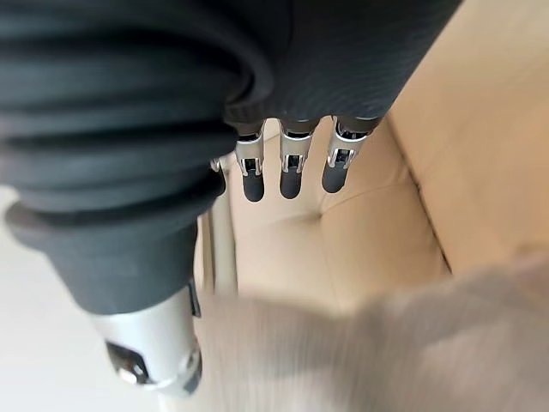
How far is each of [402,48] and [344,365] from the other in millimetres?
120

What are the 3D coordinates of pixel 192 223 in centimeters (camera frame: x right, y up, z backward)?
(-1.7, -0.1, -5.9)

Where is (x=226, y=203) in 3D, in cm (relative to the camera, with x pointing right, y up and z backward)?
(-10.7, 3.5, -68.5)

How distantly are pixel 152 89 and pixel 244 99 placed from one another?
28mm

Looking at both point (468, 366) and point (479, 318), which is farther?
point (479, 318)

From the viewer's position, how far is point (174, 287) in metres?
0.061

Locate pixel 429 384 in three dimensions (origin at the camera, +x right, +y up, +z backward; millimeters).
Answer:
(70, -72, -111)

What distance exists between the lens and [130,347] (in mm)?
63

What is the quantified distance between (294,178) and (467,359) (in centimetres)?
13.9

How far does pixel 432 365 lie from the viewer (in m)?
0.115

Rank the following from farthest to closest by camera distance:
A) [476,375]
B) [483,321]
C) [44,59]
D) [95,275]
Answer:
[483,321] > [476,375] > [95,275] > [44,59]

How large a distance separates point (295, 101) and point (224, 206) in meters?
0.628

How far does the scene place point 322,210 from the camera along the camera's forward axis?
49.7 cm

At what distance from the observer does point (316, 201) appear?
1.673 ft

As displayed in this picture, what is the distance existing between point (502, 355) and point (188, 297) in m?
0.131

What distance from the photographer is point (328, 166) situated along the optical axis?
0.551 ft

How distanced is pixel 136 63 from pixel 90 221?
0.028 m

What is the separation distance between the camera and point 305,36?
0.054 m

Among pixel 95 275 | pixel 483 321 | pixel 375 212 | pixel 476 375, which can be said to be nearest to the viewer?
pixel 95 275

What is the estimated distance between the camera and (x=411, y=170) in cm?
42.0

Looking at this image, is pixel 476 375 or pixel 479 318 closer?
pixel 476 375

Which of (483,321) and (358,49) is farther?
(483,321)

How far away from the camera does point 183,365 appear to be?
0.068 meters
